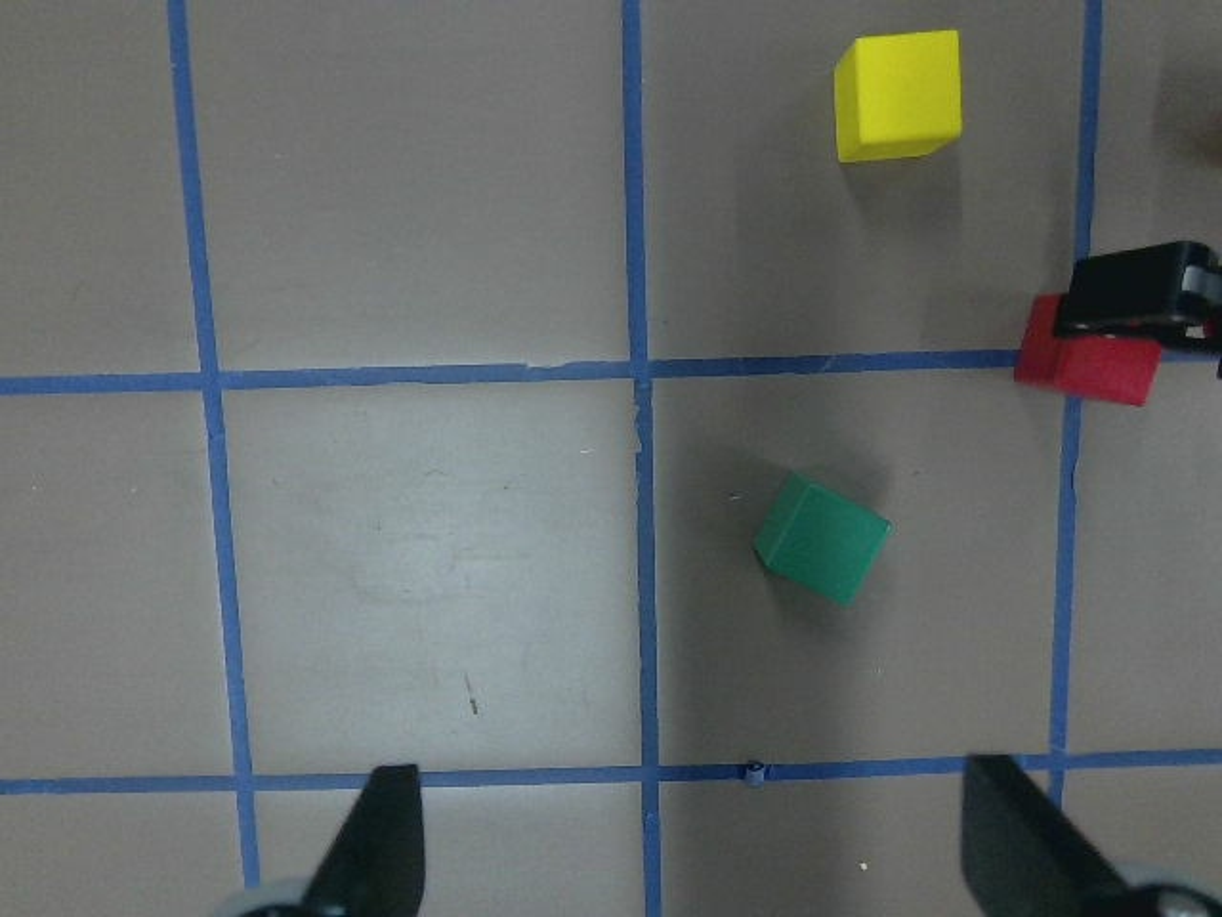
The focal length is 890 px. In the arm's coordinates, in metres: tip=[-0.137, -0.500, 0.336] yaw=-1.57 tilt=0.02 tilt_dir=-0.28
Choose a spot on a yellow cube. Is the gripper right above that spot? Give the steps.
Yellow cube: at (898, 81)
Where the gripper would land: (639, 507)
Gap right in the image ≈ 0.125 m
Gap up in the image ≈ 0.212 m
Image right, in the arm's axes = (cos(yaw), sin(yaw)) = (cos(-1.57), sin(-1.57)) = (0.001, -1.000)
Image up, in the arm's axes = (-sin(yaw), cos(yaw)) = (1.000, 0.001)
Move = gap right × image right + gap up × image up = 0.125 × (0.001, -1.000) + 0.212 × (1.000, 0.001) = (0.212, -0.125) m
New position = tip + move = (-0.137, -0.500) + (0.212, -0.125) = (0.075, -0.625) m
Distance to move = √(0.212² + (-0.125)²) = 0.246 m
Lined up (within 0.02 m)? 0.246 ≥ 0.02, so no
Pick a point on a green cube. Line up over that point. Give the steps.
Green cube: at (821, 539)
Where the gripper would land: (639, 507)
Gap right in the image ≈ 0.091 m
Gap up in the image ≈ -0.010 m
Image right, in the arm's axes = (cos(yaw), sin(yaw)) = (cos(-1.57), sin(-1.57)) = (0.001, -1.000)
Image up, in the arm's axes = (-sin(yaw), cos(yaw)) = (1.000, 0.001)
Move = gap right × image right + gap up × image up = 0.091 × (0.001, -1.000) + (-0.010) × (1.000, 0.001) = (-0.010, -0.091) m
New position = tip + move = (-0.137, -0.500) + (-0.010, -0.091) = (-0.147, -0.591) m
Distance to move = √((-0.010)² + (-0.091)²) = 0.092 m
Lined up before the move (within 0.02 m)? 0.092 ≥ 0.02, so no
